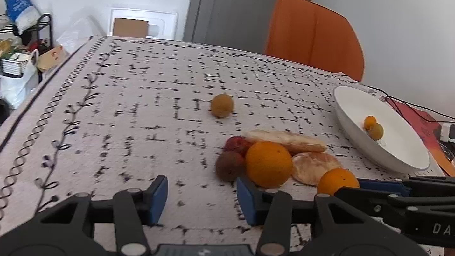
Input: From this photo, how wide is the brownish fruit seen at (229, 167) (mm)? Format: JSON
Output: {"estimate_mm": 24}
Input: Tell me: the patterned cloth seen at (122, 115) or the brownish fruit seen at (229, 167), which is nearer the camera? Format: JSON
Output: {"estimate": "brownish fruit"}
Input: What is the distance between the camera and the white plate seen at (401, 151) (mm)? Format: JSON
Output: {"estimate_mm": 296}
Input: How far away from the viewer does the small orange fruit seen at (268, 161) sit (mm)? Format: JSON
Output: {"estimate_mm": 183}
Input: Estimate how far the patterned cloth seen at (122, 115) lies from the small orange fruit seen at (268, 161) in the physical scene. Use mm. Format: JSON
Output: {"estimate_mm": 151}
